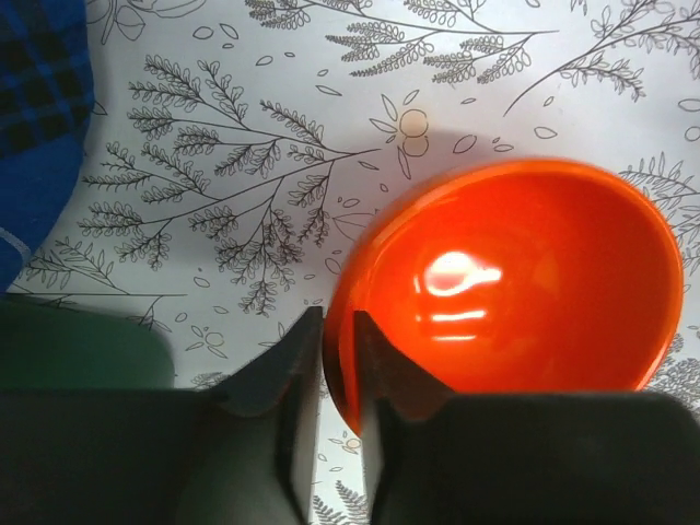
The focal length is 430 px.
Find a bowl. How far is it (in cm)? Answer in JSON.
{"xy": [513, 273], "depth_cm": 15.3}
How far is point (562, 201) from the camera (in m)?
0.130
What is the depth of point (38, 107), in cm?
11.9
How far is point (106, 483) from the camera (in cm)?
3.0
